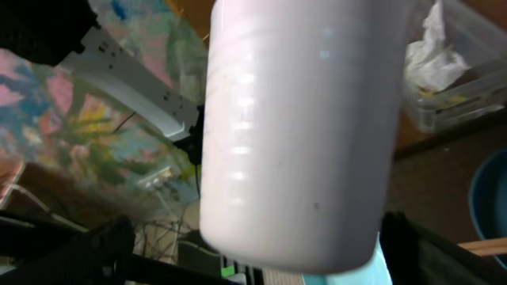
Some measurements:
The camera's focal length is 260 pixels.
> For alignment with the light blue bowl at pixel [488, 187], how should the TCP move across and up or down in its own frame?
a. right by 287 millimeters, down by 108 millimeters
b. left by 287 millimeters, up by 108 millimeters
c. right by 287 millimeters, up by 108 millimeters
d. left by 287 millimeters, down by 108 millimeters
a
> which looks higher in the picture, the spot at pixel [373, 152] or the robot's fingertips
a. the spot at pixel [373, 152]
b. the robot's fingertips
a
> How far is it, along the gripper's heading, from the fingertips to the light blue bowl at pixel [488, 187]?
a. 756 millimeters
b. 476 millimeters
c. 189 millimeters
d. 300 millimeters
c
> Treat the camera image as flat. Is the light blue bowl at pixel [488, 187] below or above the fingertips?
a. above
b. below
a
